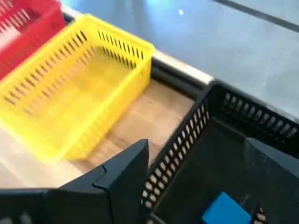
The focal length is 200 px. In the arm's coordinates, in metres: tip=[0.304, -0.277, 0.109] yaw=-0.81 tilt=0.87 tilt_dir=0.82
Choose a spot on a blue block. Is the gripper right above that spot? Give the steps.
Blue block: pixel (225, 208)
Going straight down, the gripper lands at: (196, 183)
Offset right in the picture ≈ 0.024 m
Offset up in the picture ≈ -0.026 m
Picture right, in the arm's axes = (cos(yaw), sin(yaw)) = (cos(-0.81), sin(-0.81)) = (0.689, -0.724)
Picture up, in the arm's axes = (-sin(yaw), cos(yaw)) = (0.724, 0.689)
Move = offset right · picture right + offset up · picture up = 0.024 · (0.689, -0.724) + (-0.026) · (0.724, 0.689) = (-0.002, -0.035) m
Target = tip + move = (0.304, -0.277) + (-0.002, -0.035) = (0.302, -0.312) m
Length of the move = √((-0.002)² + (-0.035)²) = 0.035 m
Lined up (within 0.02 m)? 0.035 ≥ 0.02, so no
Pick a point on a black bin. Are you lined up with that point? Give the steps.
Black bin: pixel (238, 143)
Going straight down, the gripper lands at: (196, 183)
Offset right in the picture ≈ 0.048 m
Offset up in the picture ≈ 0.042 m
Picture right, in the arm's axes = (cos(yaw), sin(yaw)) = (cos(-0.81), sin(-0.81)) = (0.689, -0.724)
Picture up, in the arm's axes = (-sin(yaw), cos(yaw)) = (0.724, 0.689)
Move = offset right · picture right + offset up · picture up = 0.048 · (0.689, -0.724) + 0.042 · (0.724, 0.689) = (0.063, -0.006) m
Target = tip + move = (0.304, -0.277) + (0.063, -0.006) = (0.367, -0.283) m
Length of the move = √(0.063² + (-0.006)²) = 0.063 m
Lined up (within 0.02 m)? 0.063 ≥ 0.02, so no
